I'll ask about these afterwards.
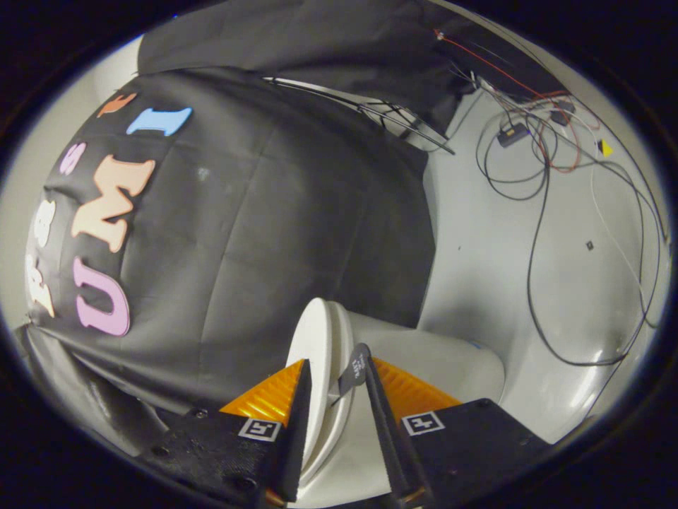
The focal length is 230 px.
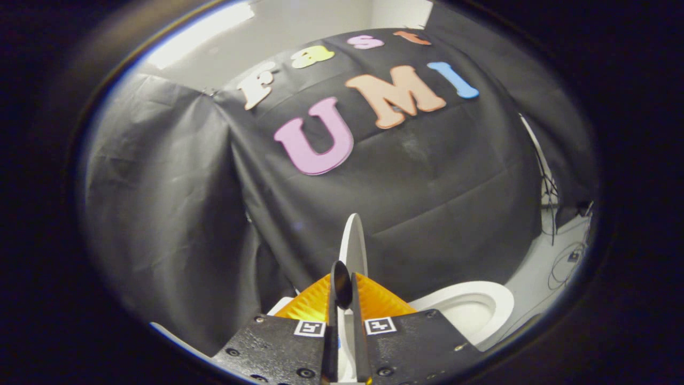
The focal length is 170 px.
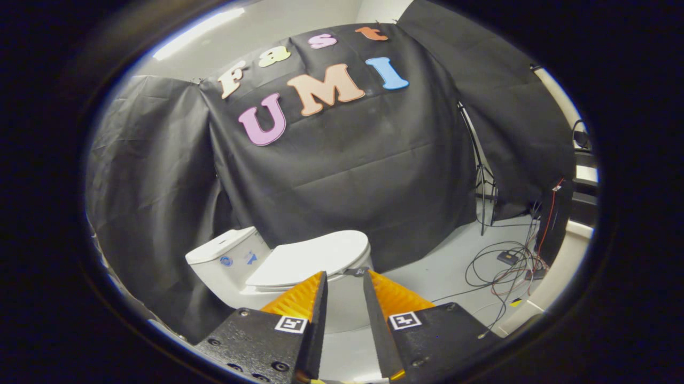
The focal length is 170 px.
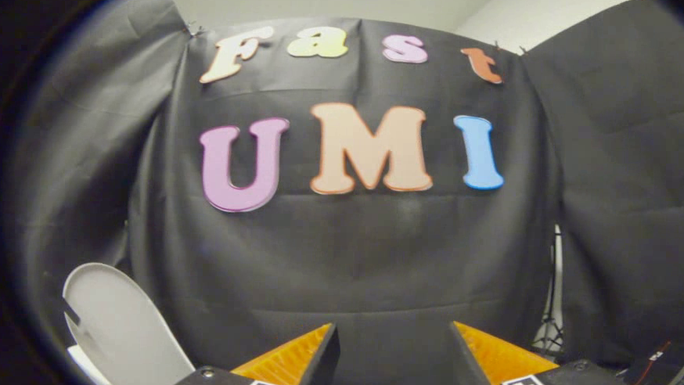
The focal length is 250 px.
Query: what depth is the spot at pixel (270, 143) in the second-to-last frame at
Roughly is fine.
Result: Measured from the camera, the spot at pixel (270, 143) in the second-to-last frame is 31 inches away.
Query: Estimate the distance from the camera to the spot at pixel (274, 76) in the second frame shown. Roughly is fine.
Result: The spot at pixel (274, 76) in the second frame shown lies at roughly 26 inches from the camera.
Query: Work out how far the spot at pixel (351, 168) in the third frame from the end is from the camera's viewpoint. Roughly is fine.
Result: Judging by eye, the spot at pixel (351, 168) in the third frame from the end is 23 inches from the camera.
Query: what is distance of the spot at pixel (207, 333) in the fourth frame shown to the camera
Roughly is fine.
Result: Relative to the camera, the spot at pixel (207, 333) in the fourth frame shown sits at a depth of 21 inches.
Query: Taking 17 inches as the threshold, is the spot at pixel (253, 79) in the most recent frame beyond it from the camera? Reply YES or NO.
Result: YES
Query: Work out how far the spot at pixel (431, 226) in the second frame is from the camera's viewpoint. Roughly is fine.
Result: The spot at pixel (431, 226) in the second frame lies at roughly 21 inches from the camera.
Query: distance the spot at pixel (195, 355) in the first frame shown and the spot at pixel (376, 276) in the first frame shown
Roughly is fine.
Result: The segment joining the spot at pixel (195, 355) in the first frame shown and the spot at pixel (376, 276) in the first frame shown has a length of 25 inches.
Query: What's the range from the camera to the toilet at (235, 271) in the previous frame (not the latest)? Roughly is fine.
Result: The toilet at (235, 271) in the previous frame (not the latest) has a depth from the camera of 17 inches.
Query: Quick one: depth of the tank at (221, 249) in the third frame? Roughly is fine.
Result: Judging by eye, the tank at (221, 249) in the third frame is 17 inches from the camera.
